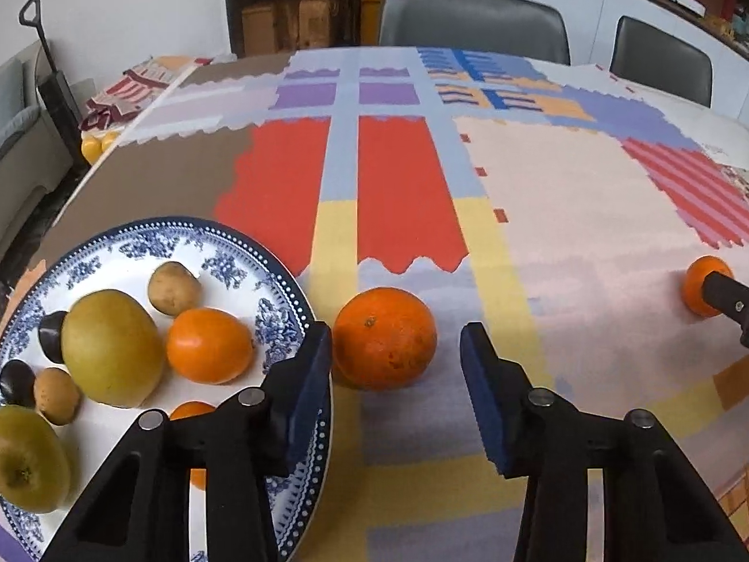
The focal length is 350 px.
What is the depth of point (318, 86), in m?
0.358
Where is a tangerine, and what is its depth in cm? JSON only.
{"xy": [385, 334], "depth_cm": 12.1}
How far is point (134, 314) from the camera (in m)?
0.110
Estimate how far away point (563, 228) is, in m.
0.212
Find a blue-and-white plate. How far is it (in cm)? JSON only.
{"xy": [242, 277], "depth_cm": 15.9}
